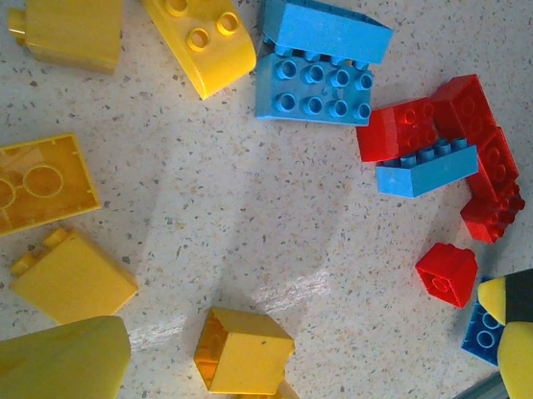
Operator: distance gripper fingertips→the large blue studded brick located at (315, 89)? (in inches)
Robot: 6
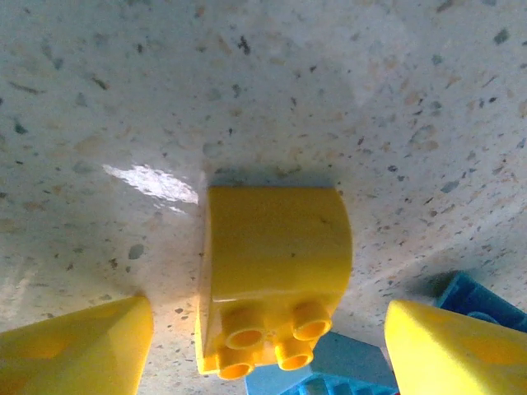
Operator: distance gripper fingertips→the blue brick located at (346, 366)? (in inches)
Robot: 2
